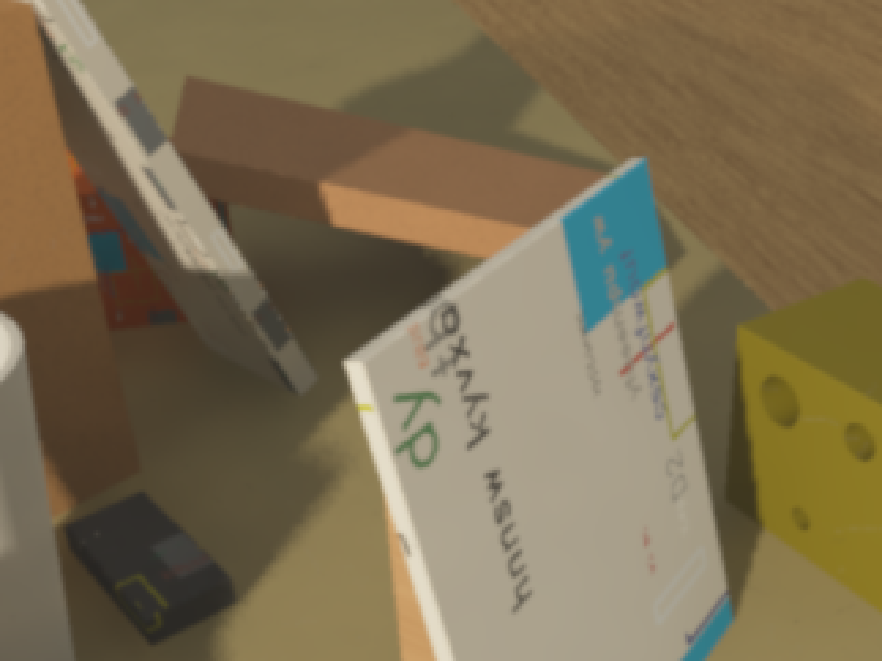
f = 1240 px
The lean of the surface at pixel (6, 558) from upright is 6 degrees.
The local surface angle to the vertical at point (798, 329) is 90 degrees.
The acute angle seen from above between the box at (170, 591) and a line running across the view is 52 degrees.
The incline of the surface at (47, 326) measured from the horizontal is 90 degrees.
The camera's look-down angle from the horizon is 29 degrees.
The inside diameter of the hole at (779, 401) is 1.7 centimeters.
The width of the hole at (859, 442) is 1.2 centimeters.
